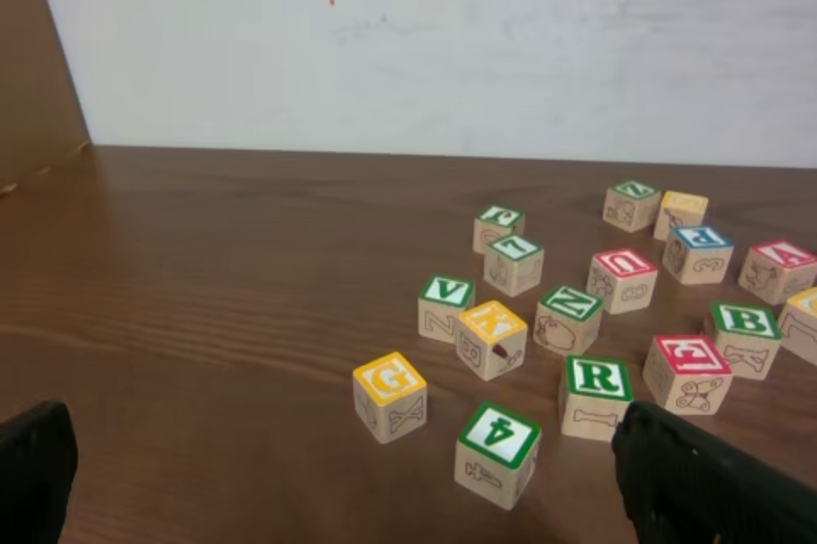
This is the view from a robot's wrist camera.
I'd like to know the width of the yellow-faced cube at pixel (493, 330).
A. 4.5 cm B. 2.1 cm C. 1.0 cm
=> A
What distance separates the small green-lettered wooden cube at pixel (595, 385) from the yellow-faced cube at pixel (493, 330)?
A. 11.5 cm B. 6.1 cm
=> B
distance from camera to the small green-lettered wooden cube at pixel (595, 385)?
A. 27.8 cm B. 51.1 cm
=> A
